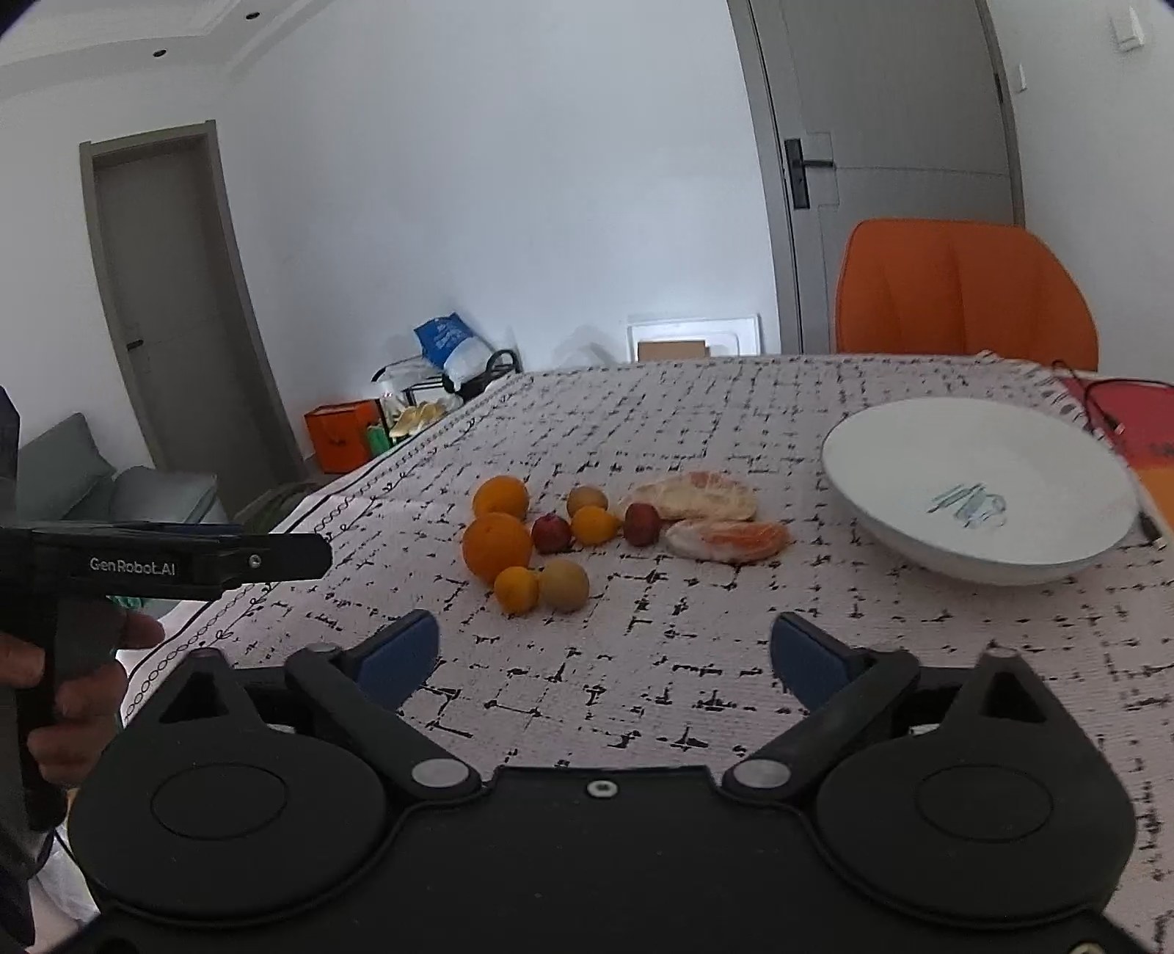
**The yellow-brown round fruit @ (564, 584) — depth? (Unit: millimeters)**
276 millimeters.

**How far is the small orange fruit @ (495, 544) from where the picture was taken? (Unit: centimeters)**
30.0 centimeters.

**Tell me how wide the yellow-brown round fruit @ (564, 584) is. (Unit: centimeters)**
2.6 centimeters.

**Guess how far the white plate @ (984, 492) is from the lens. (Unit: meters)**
0.287 meters.

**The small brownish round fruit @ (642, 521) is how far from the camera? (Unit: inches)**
12.5 inches.

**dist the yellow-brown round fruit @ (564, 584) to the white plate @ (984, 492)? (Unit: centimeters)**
26.6 centimeters.

